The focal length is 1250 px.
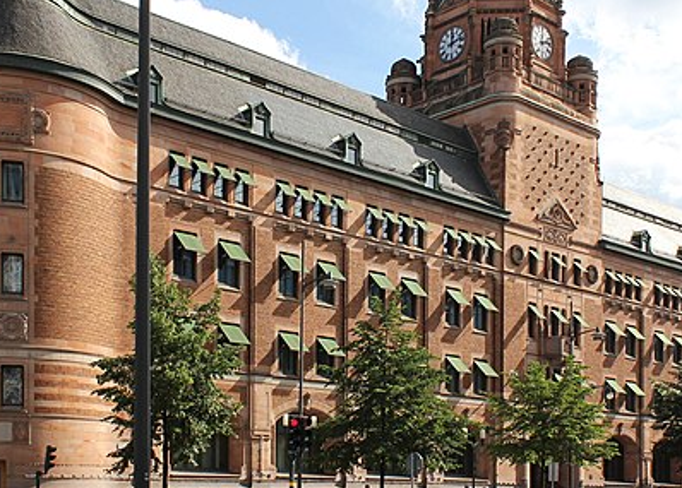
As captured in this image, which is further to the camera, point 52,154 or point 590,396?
point 590,396

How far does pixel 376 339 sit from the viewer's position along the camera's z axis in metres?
53.1

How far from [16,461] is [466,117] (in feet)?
127

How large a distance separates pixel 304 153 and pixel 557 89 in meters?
24.4

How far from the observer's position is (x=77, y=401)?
4601 centimetres

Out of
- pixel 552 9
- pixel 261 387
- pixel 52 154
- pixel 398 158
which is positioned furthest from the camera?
pixel 552 9

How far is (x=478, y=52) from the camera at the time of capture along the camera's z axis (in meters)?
76.9

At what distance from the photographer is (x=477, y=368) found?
68303 mm

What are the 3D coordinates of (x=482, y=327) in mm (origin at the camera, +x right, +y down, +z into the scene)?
(7765, 4622, 69216)

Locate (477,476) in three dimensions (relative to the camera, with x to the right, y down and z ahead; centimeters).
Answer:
(725, 1242, 6694)

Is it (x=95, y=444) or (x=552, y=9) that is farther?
(x=552, y=9)

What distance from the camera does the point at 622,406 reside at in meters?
80.3

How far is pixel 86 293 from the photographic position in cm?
4723

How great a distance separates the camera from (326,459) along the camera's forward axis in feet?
173

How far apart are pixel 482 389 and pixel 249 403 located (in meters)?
18.3

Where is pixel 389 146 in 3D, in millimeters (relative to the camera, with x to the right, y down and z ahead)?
(2571, -5158, 66265)

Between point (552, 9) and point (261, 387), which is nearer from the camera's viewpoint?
point (261, 387)

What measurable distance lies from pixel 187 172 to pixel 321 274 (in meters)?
9.36

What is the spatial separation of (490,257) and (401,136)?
8579 millimetres

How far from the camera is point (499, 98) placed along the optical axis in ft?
237

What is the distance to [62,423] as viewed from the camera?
148ft

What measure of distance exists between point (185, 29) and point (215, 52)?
1.72m

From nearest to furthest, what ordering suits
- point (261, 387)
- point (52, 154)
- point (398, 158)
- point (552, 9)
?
point (52, 154) → point (261, 387) → point (398, 158) → point (552, 9)
